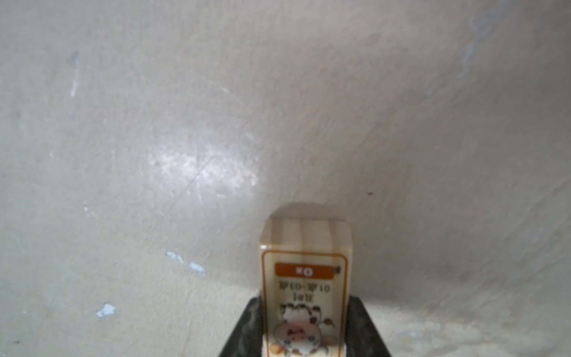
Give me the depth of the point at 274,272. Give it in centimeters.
8.6 cm
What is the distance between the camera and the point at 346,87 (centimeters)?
7.5 cm
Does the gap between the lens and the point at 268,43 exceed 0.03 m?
Yes
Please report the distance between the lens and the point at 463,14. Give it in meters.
0.063 m
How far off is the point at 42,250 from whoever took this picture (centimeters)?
11.7 cm
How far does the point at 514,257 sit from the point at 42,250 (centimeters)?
17.9 cm
